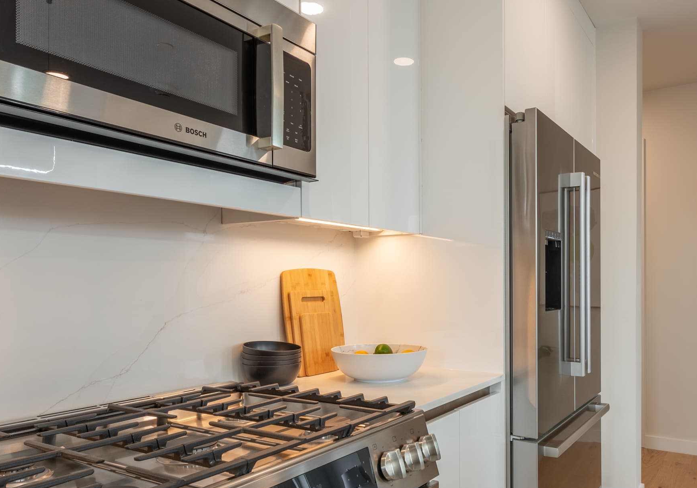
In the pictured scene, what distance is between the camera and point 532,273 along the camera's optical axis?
1.88 metres

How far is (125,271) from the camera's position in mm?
1517

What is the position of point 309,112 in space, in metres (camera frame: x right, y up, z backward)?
(-0.09, 0.31, -1.54)

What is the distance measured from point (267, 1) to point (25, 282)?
80cm

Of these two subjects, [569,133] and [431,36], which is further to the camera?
[569,133]

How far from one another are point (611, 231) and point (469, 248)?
1.49 m

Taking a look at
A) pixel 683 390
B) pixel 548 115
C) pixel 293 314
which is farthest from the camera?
pixel 683 390

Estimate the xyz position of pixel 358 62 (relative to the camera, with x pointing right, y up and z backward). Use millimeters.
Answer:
(35, 516, -1833)

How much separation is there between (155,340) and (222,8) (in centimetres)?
78

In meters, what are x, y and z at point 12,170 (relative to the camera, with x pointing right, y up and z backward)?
(-0.52, 0.11, -1.04)

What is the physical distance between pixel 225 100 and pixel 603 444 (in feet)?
8.93

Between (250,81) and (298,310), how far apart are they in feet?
2.48

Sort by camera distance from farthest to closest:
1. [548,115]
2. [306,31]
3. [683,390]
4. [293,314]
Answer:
[683,390]
[548,115]
[293,314]
[306,31]

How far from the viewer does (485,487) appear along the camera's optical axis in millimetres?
1784

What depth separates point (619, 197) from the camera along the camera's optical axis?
312 centimetres

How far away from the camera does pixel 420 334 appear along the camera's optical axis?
2.11 meters

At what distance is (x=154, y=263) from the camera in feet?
5.19

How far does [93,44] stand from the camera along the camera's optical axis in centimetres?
113

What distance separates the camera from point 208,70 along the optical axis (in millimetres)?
1332

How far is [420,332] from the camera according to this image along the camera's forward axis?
2.11 m

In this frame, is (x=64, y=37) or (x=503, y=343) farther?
(x=503, y=343)

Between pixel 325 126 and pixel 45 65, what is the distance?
76cm
